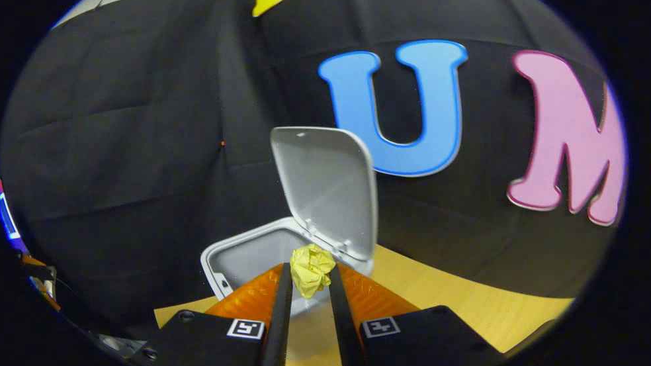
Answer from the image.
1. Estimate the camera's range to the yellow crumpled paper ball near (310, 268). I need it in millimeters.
Estimated at 135 mm.
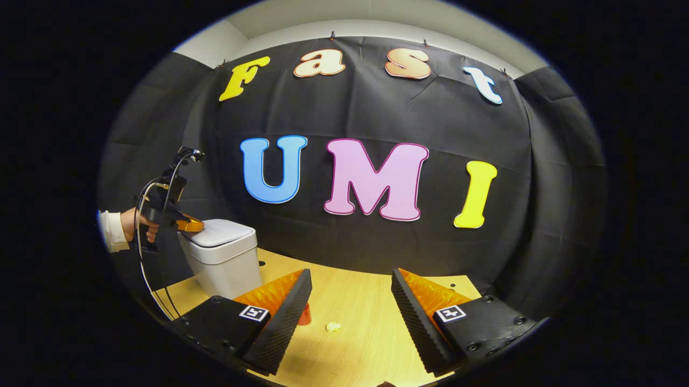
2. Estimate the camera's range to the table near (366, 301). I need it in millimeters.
Estimated at 529 mm.
